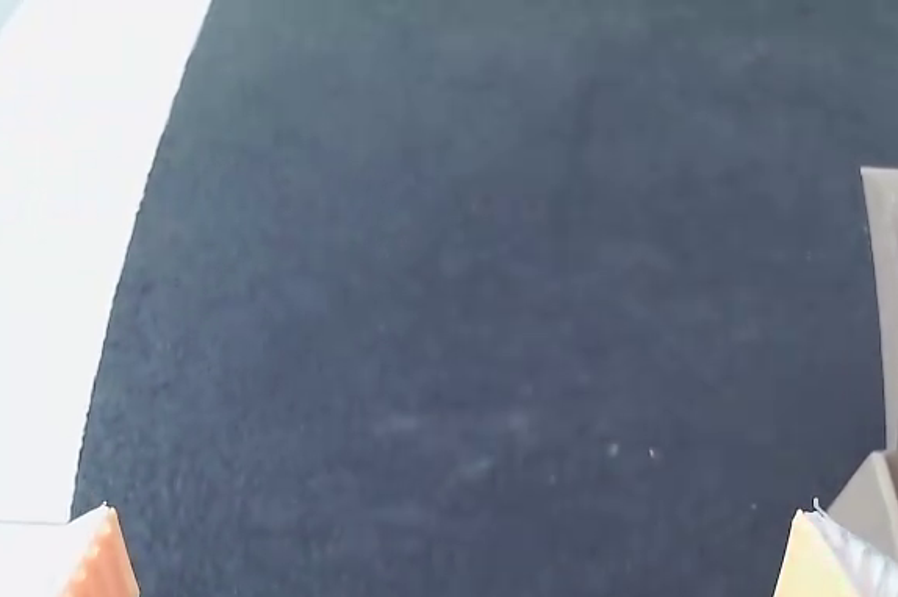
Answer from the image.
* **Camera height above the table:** 15.2 inches
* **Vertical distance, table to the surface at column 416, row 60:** 0.0 inches
